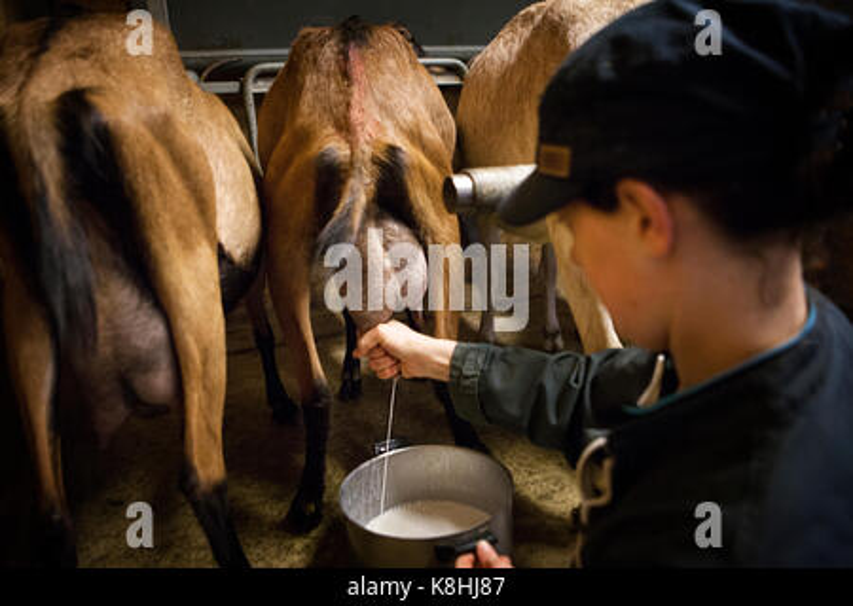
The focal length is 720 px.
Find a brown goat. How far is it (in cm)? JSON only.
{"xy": [345, 188], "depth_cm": 102.7}
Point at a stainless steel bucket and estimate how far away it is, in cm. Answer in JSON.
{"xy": [427, 485], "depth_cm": 112.7}
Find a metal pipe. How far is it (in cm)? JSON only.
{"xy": [490, 196], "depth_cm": 94.0}
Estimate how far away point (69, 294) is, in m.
0.86
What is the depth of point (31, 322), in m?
0.86
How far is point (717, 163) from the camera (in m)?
0.59
